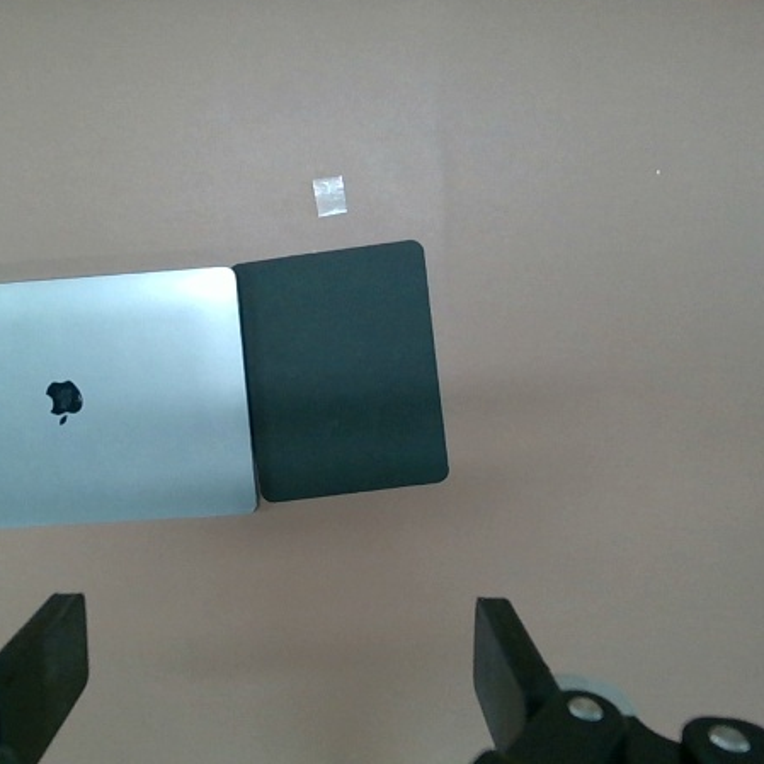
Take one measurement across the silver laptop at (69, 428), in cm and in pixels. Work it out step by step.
True size ~ 20.4 cm
Opposite edges: (58, 279), (76, 520)
Size in the image = sqrt((76 - 58)**2 + (520 - 279)**2) = 242 px
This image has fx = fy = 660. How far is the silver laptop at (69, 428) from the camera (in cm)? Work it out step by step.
Depth = focal length * true size / size in the image = 660 * 20.4 / 242 = 55.6 cm
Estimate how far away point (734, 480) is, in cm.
56.2
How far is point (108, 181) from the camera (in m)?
0.537
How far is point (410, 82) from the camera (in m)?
0.521
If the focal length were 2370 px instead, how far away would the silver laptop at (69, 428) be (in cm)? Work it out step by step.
Depth = focal length * true size / size in the image = 2370 * 20.4 / 242 = 199.8 cm
